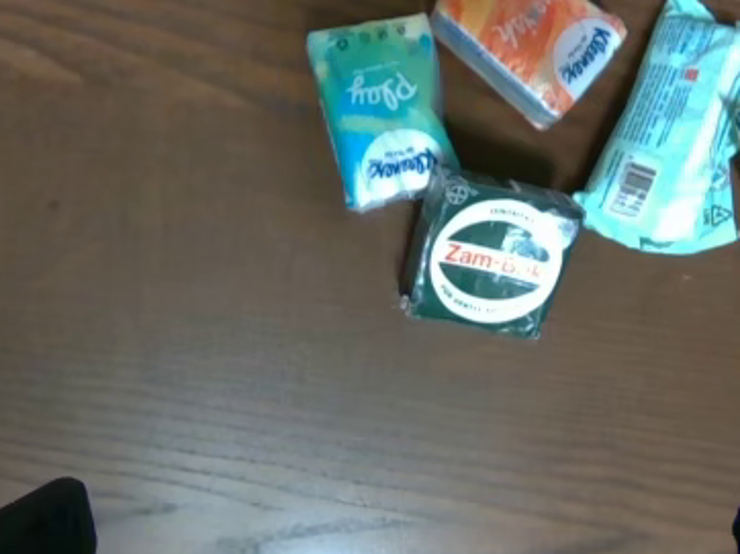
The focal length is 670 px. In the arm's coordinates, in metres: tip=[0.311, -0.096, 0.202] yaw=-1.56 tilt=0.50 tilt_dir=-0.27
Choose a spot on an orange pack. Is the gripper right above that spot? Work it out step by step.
Orange pack: at (532, 35)
Where the gripper would land: (339, 365)
Gap right in the picture ~ 0.079 m
Gap up in the picture ~ 0.144 m
Picture right, in the arm's axes = (cos(yaw), sin(yaw)) = (cos(-1.56), sin(-1.56)) = (0.011, -1.000)
Picture up, in the arm's axes = (-sin(yaw), cos(yaw)) = (1.000, 0.011)
Move = gap right * picture right + gap up * picture up = 0.079 * (0.011, -1.000) + 0.144 * (1.000, 0.011) = (0.145, -0.077) m
Goal = tip + move = (0.311, -0.096) + (0.145, -0.077) = (0.456, -0.173) m
Distance to move = sqrt(0.145**2 + (-0.077)**2) = 0.164 m
Lined up (within 0.02 m)? 0.164 >= 0.02, so no
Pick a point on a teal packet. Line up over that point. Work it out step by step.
Teal packet: at (718, 68)
Where the gripper would land: (339, 365)
Gap right in the picture ~ 0.163 m
Gap up in the picture ~ 0.135 m
Picture right, in the arm's axes = (cos(yaw), sin(yaw)) = (cos(-1.56), sin(-1.56)) = (0.011, -1.000)
Picture up, in the arm's axes = (-sin(yaw), cos(yaw)) = (1.000, 0.011)
Move = gap right * picture right + gap up * picture up = 0.163 * (0.011, -1.000) + 0.135 * (1.000, 0.011) = (0.137, -0.162) m
Goal = tip + move = (0.311, -0.096) + (0.137, -0.162) = (0.448, -0.258) m
Distance to move = sqrt(0.137**2 + (-0.162)**2) = 0.212 m
Lined up already (within 0.02 m)? 0.212 >= 0.02, so no
